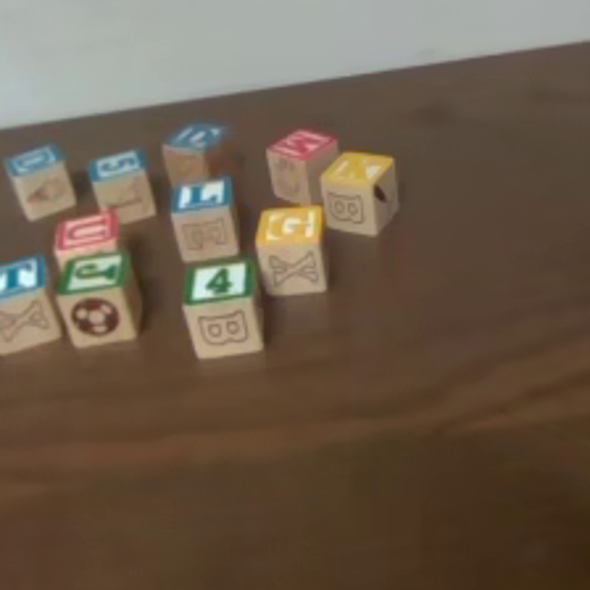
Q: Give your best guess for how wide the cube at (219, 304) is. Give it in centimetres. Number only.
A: 3.0
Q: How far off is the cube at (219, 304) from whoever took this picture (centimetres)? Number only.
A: 36.2
